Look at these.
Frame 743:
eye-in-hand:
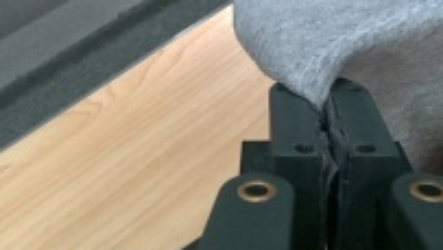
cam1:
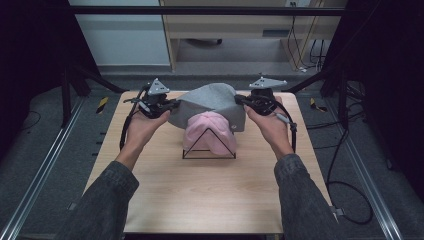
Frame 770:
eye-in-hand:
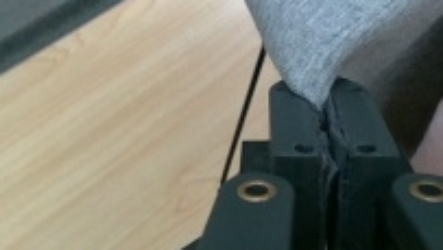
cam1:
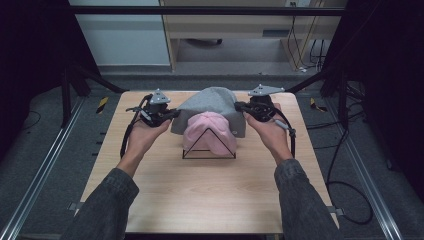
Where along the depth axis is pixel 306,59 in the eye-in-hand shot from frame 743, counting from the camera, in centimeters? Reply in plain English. About 11.0 centimeters.
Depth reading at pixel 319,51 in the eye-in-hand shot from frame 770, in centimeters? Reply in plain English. The camera is 10.2 centimeters from pixel 319,51 in the eye-in-hand shot from frame 770.
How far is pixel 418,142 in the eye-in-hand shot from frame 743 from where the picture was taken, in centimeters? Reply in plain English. 15.7 centimeters, roughly.
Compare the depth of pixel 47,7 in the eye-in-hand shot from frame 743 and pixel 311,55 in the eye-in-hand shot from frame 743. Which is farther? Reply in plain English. Pixel 47,7 in the eye-in-hand shot from frame 743, I'd say.
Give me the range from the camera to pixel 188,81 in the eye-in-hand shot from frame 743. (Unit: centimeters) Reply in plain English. The depth is 40.3 centimeters.
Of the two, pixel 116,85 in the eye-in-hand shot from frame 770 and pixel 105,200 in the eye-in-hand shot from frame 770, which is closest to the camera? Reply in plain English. Pixel 105,200 in the eye-in-hand shot from frame 770 is the nearer one.
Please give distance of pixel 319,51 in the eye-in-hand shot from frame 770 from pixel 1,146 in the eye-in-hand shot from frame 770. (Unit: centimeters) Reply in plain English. Close to 29.1 centimeters.
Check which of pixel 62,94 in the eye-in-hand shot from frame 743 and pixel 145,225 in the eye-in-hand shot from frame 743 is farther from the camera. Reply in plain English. Pixel 62,94 in the eye-in-hand shot from frame 743 is farther.
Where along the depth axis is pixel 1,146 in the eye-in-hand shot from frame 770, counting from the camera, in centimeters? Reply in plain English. 33.7 centimeters, roughly.
